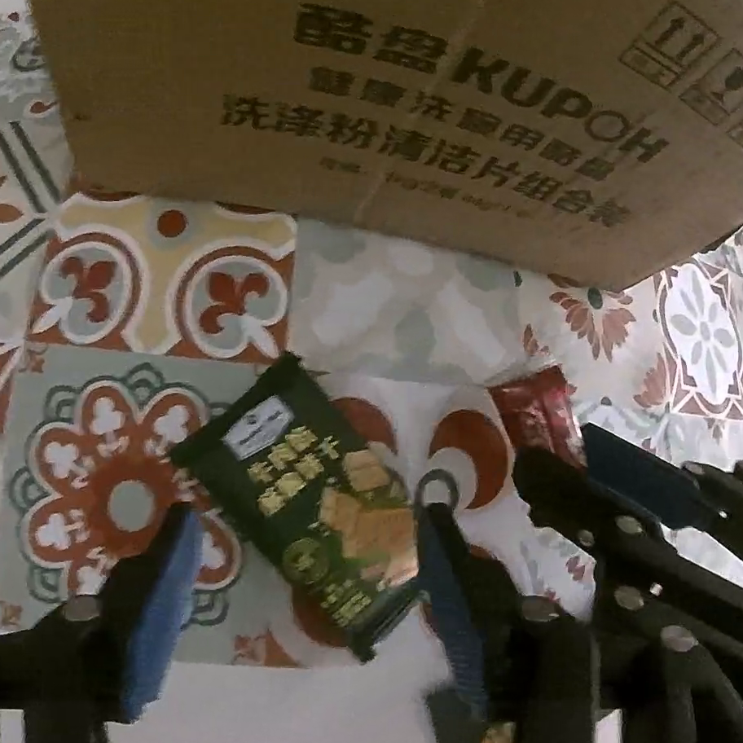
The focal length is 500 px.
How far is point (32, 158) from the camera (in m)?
0.165
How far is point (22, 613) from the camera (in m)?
0.131
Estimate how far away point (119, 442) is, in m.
0.150
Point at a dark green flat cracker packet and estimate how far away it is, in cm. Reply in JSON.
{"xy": [315, 511], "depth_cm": 14.5}
